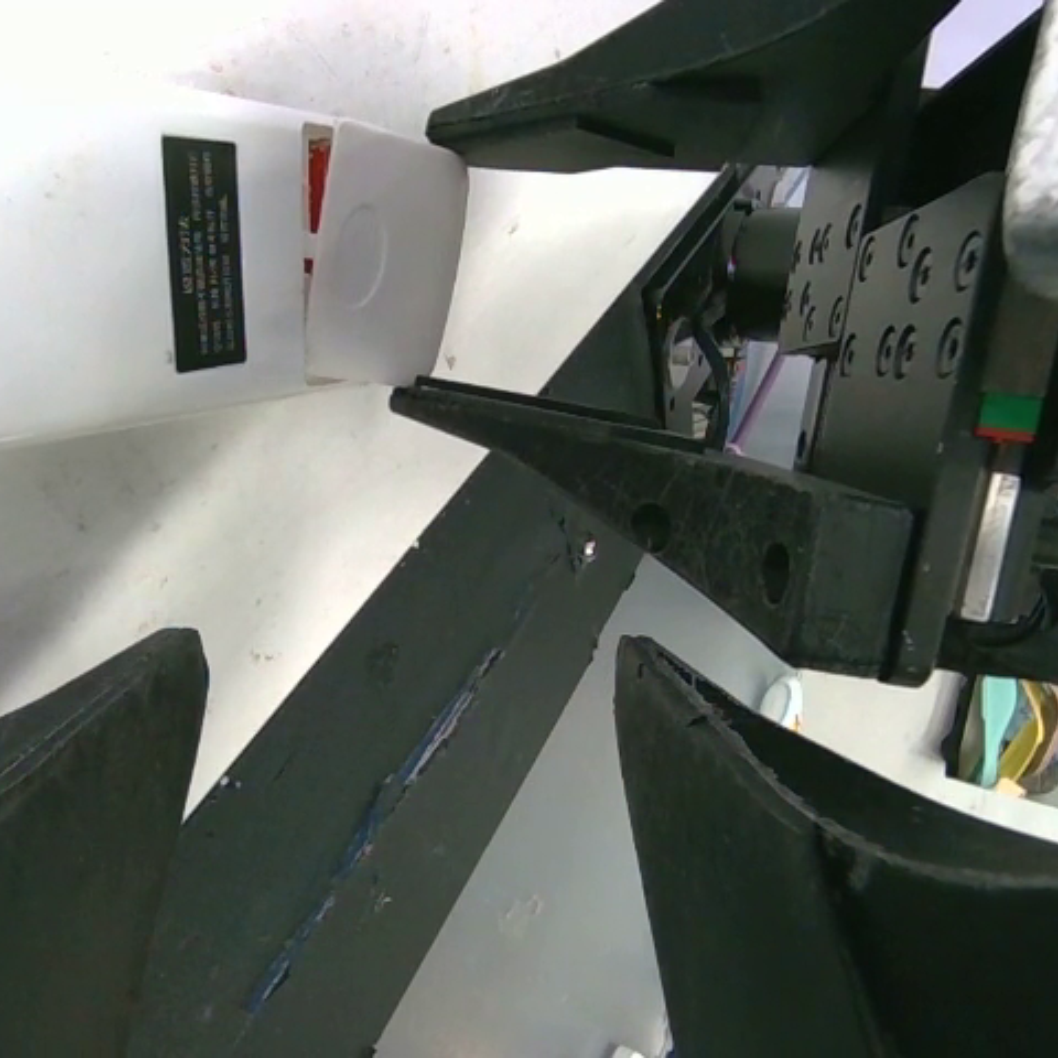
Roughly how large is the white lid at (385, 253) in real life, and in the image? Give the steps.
Actual size ≈ 4.8 cm
Opposite edges: (365, 380), (405, 138)
Apparent size = √((405 - 365)² + (380 - 138)²) = 245 px
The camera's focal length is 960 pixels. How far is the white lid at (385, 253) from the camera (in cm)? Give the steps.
Depth = focal length × actual size / apparent size = 960 × 4.8 / 245 = 18.8 cm
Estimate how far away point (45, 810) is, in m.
0.091
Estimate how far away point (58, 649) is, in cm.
16.9
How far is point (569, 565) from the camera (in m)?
0.364
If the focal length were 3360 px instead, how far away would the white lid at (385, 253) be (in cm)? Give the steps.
Depth = focal length × actual size / apparent size = 3360 × 4.8 / 245 = 65.8 cm
